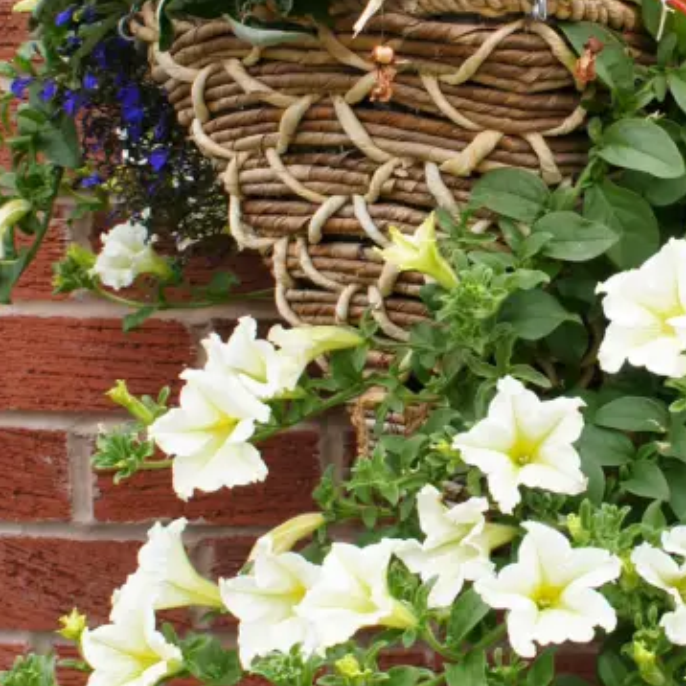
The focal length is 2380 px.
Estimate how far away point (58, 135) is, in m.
1.71
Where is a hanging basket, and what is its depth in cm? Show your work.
Location: (378, 129)
Opposite edges: (221, 179), (640, 39)
Apparent span = sqrt((640 - 221)^2 + (179 - 39)^2) = 442 px
Actual span ≈ 27.7 cm
Distance = focal length * actual span / apparent span = 2380 * 27.7 / 442 = 149.2 cm
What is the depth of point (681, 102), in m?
1.53
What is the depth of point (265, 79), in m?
1.49
